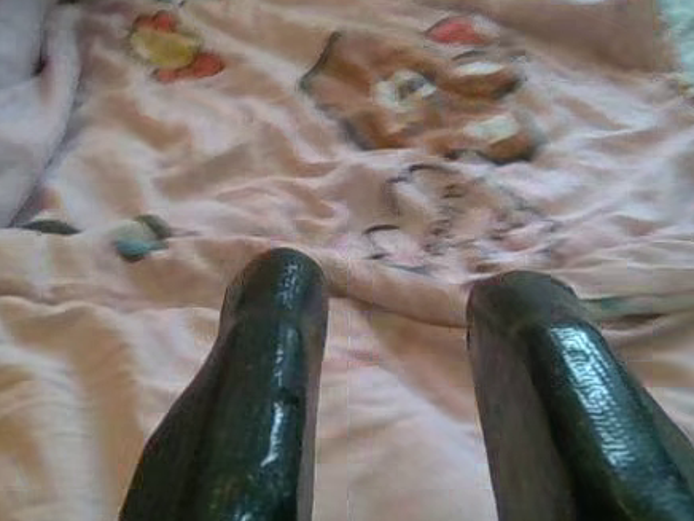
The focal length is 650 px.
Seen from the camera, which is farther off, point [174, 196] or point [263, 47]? point [263, 47]
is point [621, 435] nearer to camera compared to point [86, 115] yep
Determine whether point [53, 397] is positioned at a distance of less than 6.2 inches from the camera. nope
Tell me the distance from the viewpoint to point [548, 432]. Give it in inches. 2.6 inches
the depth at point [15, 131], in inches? 15.0 inches
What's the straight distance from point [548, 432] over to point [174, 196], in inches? 14.5 inches
